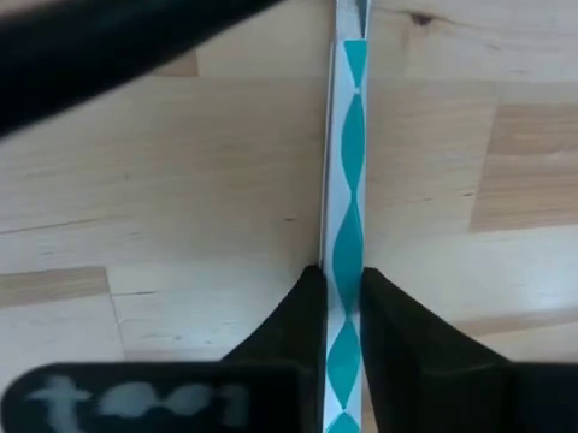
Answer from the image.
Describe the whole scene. A light wooden surface made of joined planks fills the background. Black gripper fingers reach in from the bottom and hold a long, thin white item decorated with teal shapes. A blurry dark bar crosses the upper left corner.
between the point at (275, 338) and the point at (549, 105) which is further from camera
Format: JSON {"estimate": "point at (549, 105)"}
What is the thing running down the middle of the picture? It is a long, thin white object with a teal pattern, possibly the handle of a utensil.
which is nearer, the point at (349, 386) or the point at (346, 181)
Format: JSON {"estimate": "point at (346, 181)"}
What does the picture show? A black gripper is closed around a slim white object with a teal diamond-like pattern, above a light wooden surface.
